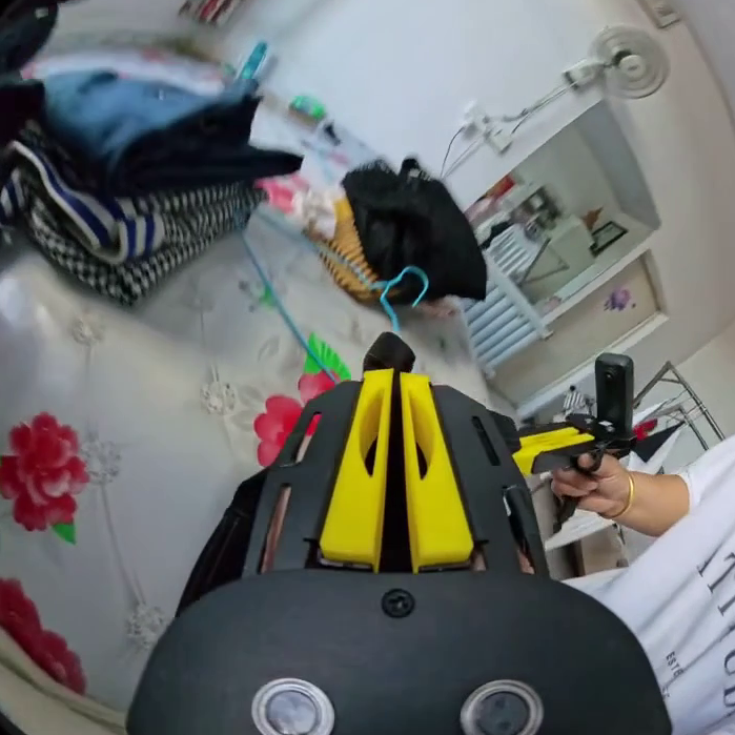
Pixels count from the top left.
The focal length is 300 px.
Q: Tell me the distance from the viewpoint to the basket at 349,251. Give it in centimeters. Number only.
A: 50
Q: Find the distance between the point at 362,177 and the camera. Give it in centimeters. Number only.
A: 47
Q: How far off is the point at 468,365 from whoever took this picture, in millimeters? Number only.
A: 638
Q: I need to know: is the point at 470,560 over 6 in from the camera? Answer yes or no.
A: no
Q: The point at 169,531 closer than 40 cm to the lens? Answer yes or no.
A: yes
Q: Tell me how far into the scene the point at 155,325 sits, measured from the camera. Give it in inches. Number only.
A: 10
